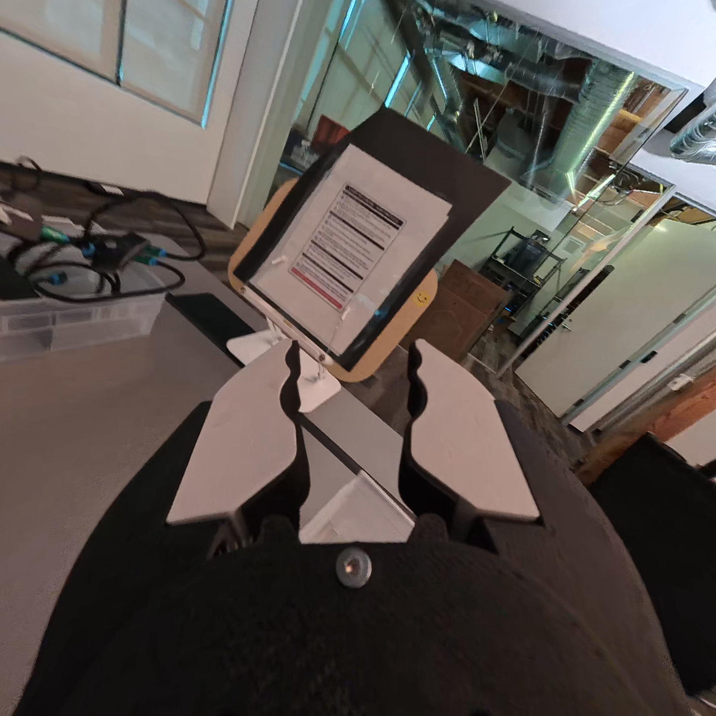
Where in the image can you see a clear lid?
[360,507]

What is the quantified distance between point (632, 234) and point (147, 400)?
4168 millimetres

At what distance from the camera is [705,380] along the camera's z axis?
2048mm

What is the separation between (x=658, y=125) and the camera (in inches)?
82.82

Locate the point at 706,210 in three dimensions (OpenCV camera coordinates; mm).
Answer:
(3156, -1338, 2718)

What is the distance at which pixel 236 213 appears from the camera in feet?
10.544

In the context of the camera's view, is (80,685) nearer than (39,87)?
Yes

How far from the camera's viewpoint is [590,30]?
1.854m

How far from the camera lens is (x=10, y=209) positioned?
0.396 meters

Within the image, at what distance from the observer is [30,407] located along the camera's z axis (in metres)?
0.354

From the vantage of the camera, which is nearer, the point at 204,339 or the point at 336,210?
the point at 336,210

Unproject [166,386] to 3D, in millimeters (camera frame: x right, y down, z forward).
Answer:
(-297, 44, 468)

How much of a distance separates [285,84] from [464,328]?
2845mm

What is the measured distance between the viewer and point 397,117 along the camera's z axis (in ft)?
1.829

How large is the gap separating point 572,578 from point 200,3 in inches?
150.40

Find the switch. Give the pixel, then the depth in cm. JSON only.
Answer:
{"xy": [116, 248], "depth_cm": 48.0}

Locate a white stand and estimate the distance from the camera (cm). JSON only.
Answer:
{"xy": [318, 391], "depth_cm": 63.6}

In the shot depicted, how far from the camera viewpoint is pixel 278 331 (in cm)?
67.0

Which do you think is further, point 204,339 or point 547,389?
point 547,389

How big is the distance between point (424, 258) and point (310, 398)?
0.340 metres
